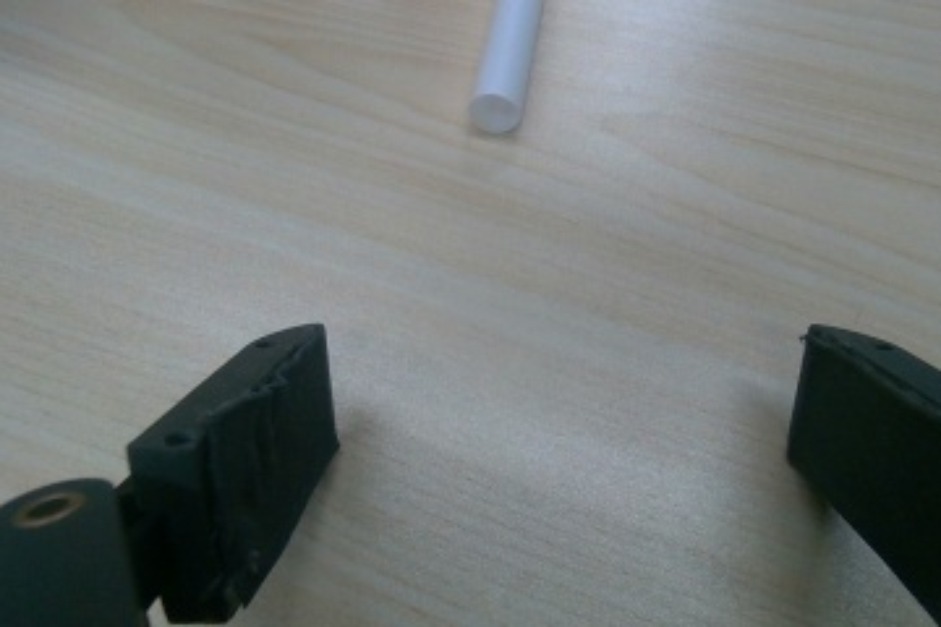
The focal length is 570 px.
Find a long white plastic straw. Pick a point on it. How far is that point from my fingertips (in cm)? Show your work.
Where the fingertips would meet: pixel (553, 346), depth ≈ 11.2 cm
Long white plastic straw: pixel (503, 45), depth ≈ 14.4 cm
Forward = object depth - fingertip depth = 14.4 - 11.2 = 3.2 cm
Right of the fingertips ≈ -1.0 cm
Down from the fingertips ≈ -7.5 cm
Total distance = √(forward² + right² + down²) = √(3.2² + (-1.0)² + (-7.5)²) = 8.2 cm
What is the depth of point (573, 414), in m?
0.11
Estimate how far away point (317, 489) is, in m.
0.10
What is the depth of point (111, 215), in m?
0.13
